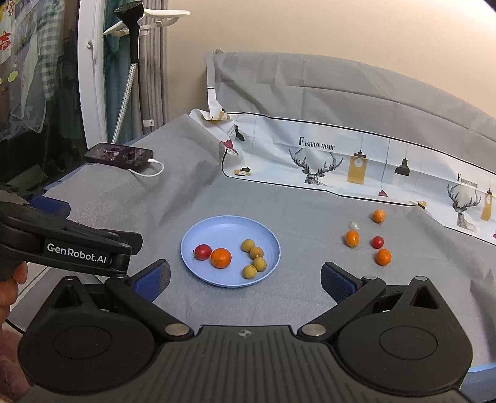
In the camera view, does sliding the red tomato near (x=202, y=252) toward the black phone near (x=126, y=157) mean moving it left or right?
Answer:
left
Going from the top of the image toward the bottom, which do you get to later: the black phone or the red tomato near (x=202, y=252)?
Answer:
the red tomato
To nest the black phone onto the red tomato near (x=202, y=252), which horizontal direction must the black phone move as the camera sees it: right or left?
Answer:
right
